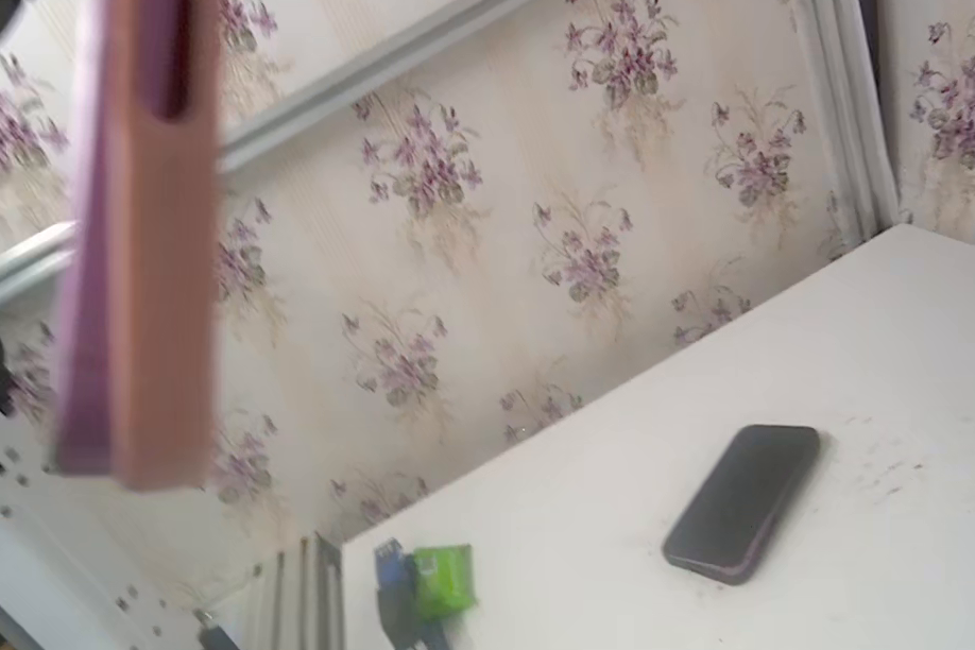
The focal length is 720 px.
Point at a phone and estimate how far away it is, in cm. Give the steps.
Location: (727, 525)
Endpoints: (708, 477), (780, 517)
Span in pixels = √((780 − 708)² + (517 − 477)²) = 82 px
Actual span ≈ 6.5 cm
Distance = focal length × actual span / span in pixels = 720 × 6.5 / 82 = 57.1 cm
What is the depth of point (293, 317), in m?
0.745
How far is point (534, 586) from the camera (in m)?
0.601
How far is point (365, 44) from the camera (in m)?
0.669
